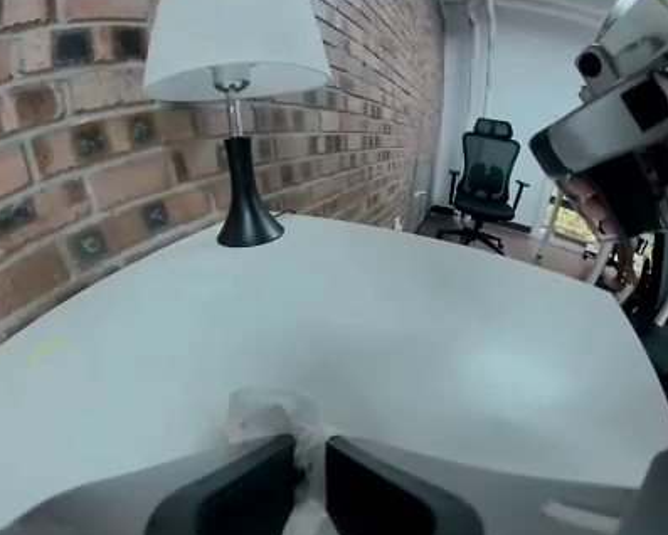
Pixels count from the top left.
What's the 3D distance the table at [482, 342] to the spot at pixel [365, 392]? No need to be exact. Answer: Around 10 centimetres
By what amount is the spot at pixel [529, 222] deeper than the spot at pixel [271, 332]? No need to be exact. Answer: Around 253 centimetres
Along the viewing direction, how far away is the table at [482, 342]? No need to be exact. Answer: Around 18 centimetres
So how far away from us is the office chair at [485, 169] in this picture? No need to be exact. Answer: Around 213 centimetres
